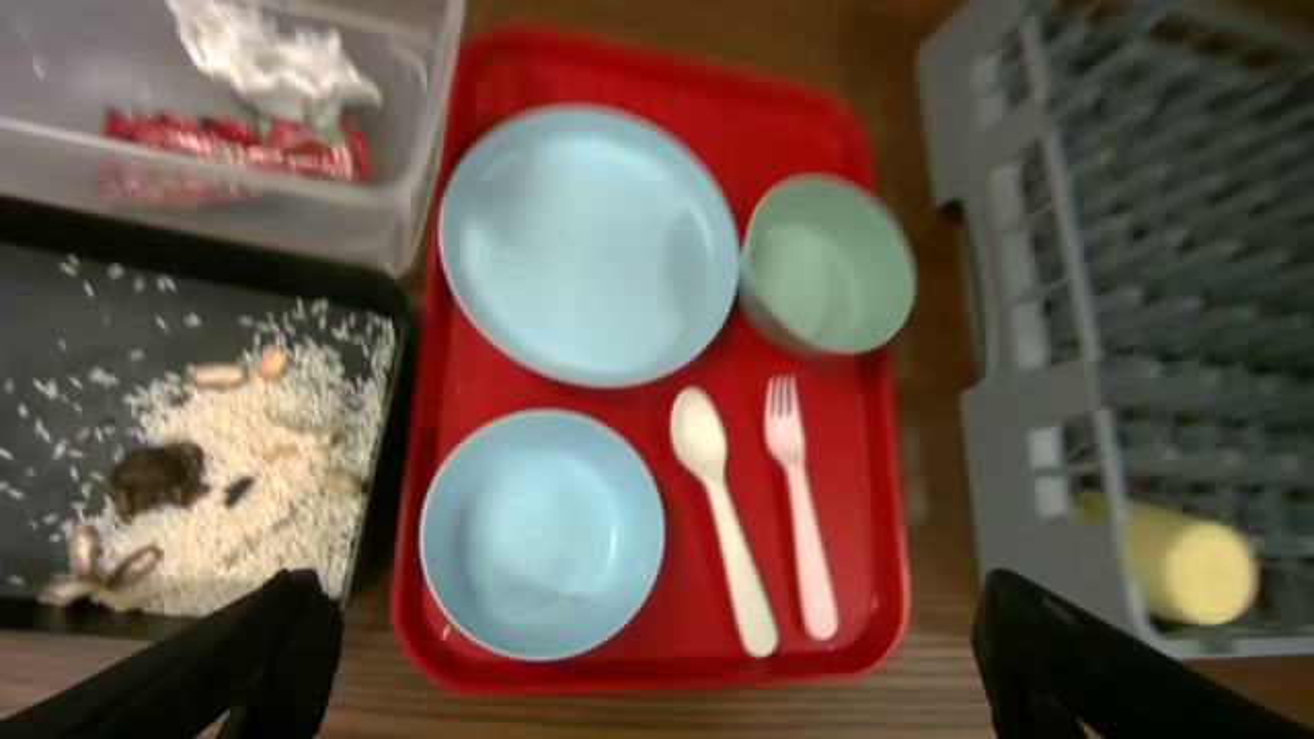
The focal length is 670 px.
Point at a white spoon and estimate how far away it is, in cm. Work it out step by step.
Location: (694, 421)
Edge pixels: (686, 390), (756, 656)
Size in pixels = √((756 − 686)² + (656 − 390)²) = 275 px
True size ≈ 15.7 cm
Depth = focal length × true size ÷ size in pixels = 670 × 15.7 ÷ 275 = 38.3 cm
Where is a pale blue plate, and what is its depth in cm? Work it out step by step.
Location: (586, 222)
Edge pixels: (482, 139), (697, 353)
Size in pixels = √((697 − 482)² + (353 − 139)²) = 303 px
True size ≈ 18.4 cm
Depth = focal length × true size ÷ size in pixels = 670 × 18.4 ÷ 303 = 40.7 cm
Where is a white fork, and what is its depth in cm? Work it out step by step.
Location: (787, 444)
Edge pixels: (774, 378), (822, 638)
Size in pixels = √((822 − 774)² + (638 − 378)²) = 264 px
True size ≈ 15.9 cm
Depth = focal length × true size ÷ size in pixels = 670 × 15.9 ÷ 264 = 40.4 cm
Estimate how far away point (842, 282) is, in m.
0.466
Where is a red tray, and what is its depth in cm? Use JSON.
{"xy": [764, 130], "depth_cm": 48.9}
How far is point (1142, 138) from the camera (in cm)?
54.7
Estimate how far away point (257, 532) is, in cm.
32.5
